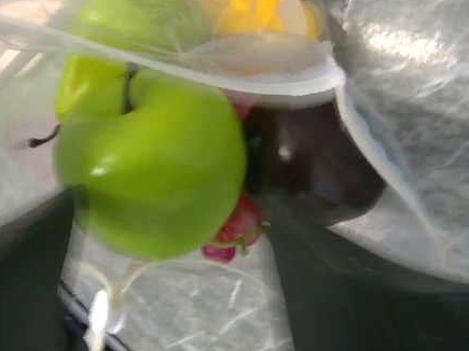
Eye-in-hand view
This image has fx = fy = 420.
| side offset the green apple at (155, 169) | 0.4 cm to the left |
